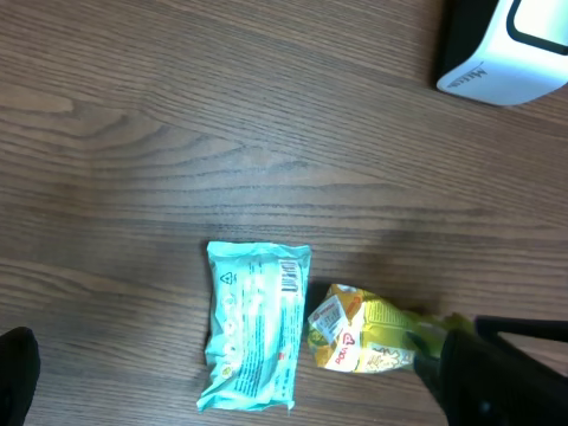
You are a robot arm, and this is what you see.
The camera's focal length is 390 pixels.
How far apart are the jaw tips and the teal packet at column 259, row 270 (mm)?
Estimated at 196 mm.

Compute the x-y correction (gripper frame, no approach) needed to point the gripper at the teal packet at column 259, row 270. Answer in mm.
Move 19 mm to the right and 93 mm down.

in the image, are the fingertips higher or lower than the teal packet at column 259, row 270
The fingertips are lower in the image.

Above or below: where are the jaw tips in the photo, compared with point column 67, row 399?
The jaw tips appear above point column 67, row 399 in the photo.

